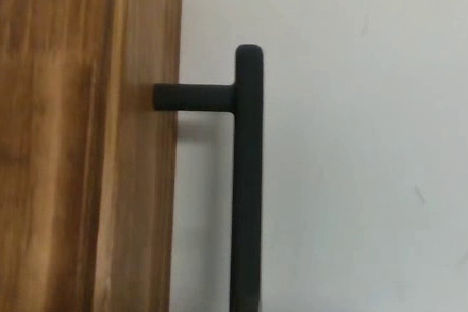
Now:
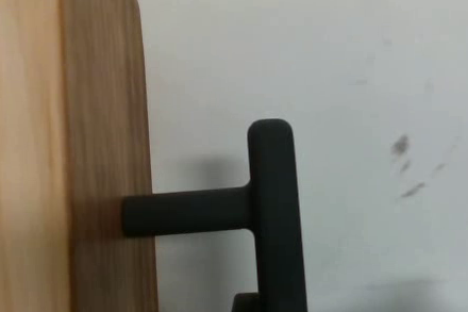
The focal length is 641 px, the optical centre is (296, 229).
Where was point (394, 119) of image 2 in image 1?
out of view
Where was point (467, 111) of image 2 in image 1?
out of view
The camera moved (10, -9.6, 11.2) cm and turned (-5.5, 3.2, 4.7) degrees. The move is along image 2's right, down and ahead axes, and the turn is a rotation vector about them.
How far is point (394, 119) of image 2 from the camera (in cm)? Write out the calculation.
Match in image 1: out of view, so can't triangulate
Depth ≈ 27.2 cm
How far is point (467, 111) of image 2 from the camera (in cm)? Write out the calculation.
Match in image 1: out of view, so can't triangulate
Depth ≈ 27.2 cm
